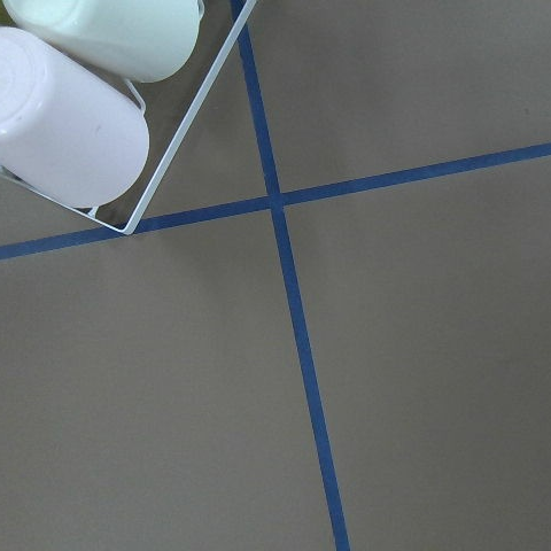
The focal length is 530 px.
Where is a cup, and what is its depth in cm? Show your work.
Position in the image: (47, 119)
Edges: (11, 170), (81, 67)
Span in the image = √((81 − 11)² + (170 − 67)²) = 125 px
Actual span ≈ 6.2 cm
Distance from the camera = focal length × actual span / span in the image = 530 × 6.2 / 125 = 26.3 cm
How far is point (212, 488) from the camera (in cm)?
38.6
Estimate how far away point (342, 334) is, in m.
0.397
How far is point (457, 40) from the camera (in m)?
0.416
